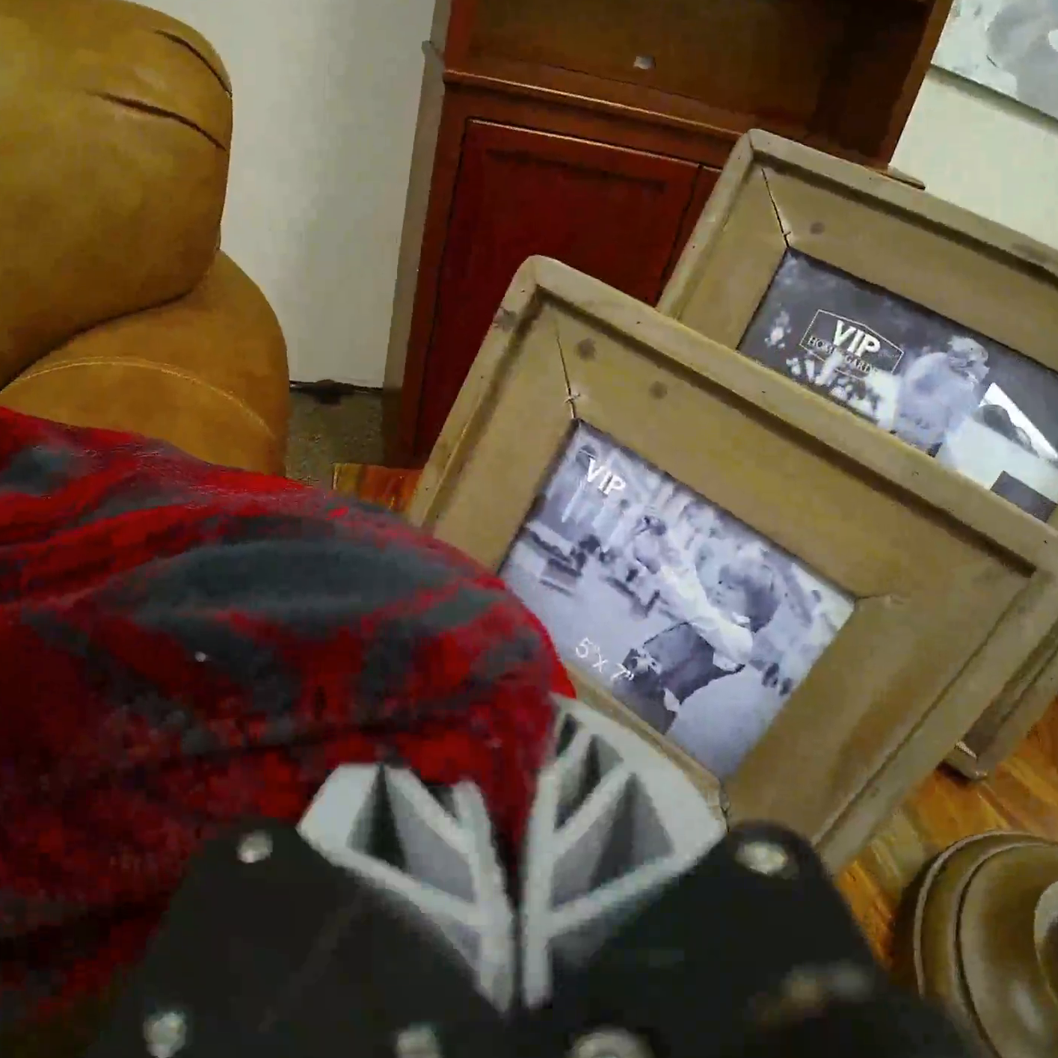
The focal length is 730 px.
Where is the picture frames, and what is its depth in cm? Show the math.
Position in the image: (751, 563)
Edge pixels: (448, 416), (974, 719)
Size in the image = √((974 − 448)² + (719 − 416)²) = 607 px
Physical size ≈ 29.8 cm
Depth = focal length × physical size ÷ size in the image = 730 × 29.8 ÷ 607 = 35.8 cm
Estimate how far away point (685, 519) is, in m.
0.359
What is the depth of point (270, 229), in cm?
159.7
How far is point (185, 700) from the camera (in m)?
0.100
